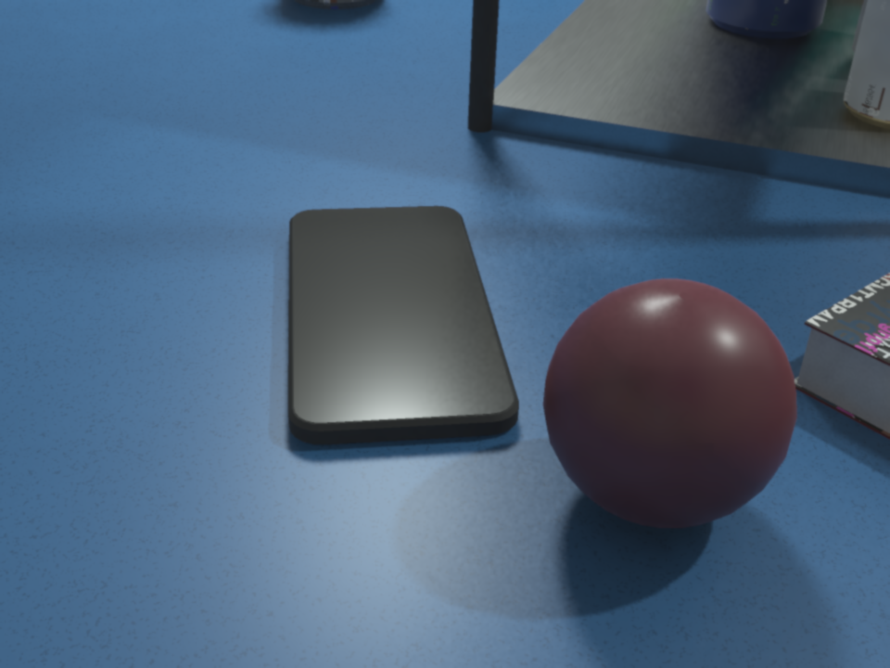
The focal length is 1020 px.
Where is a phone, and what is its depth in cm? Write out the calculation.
Location: (391, 329)
Edge pixels: (289, 327), (494, 321)
Size in the image = √((494 − 289)² + (327 − 321)²) = 205 px
Real size ≈ 7.1 cm
Distance = focal length × real size ÷ size in the image = 1020 × 7.1 ÷ 205 = 35.3 cm
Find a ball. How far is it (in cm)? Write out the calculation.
Location: (669, 403)
Edge pixels: (569, 328), (770, 478)
Size in the image = √((770 − 569)² + (478 − 328)²) = 251 px
Real size ≈ 6.3 cm
Distance = focal length × real size ÷ size in the image = 1020 × 6.3 ÷ 251 = 25.6 cm
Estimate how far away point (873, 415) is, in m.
0.324
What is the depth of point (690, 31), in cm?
63.9
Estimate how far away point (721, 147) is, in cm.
49.0
